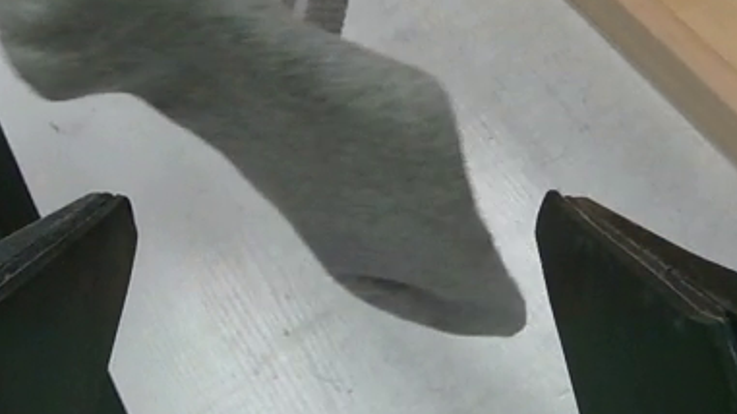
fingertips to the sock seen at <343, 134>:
0.014 m
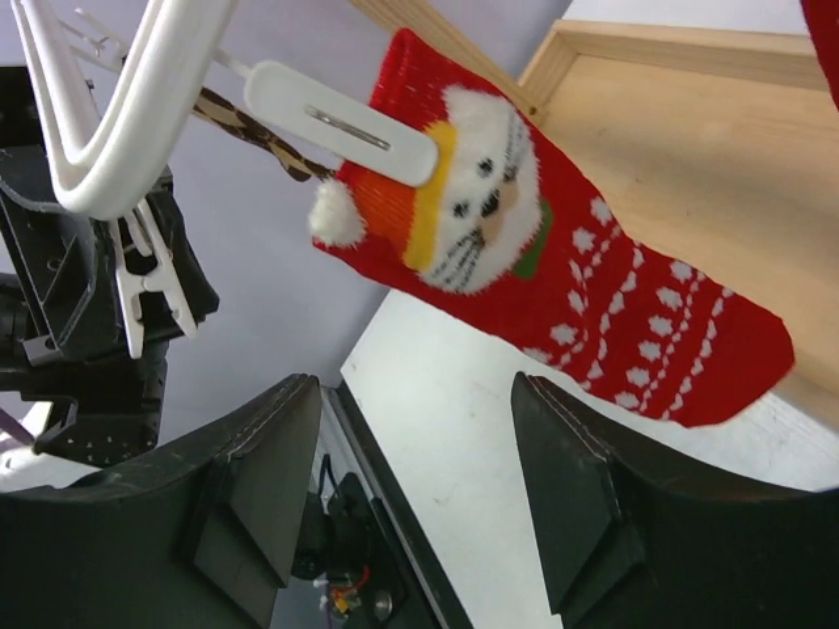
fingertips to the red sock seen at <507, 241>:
0.061 m
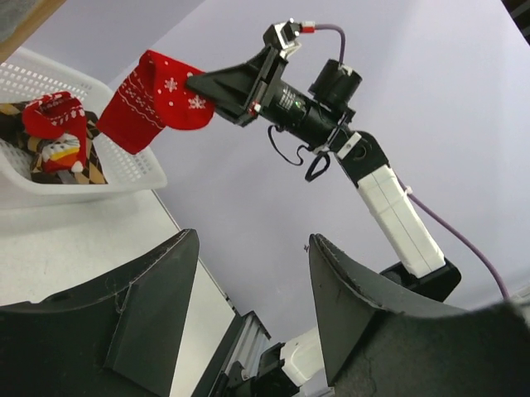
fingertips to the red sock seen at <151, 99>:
0.329 m
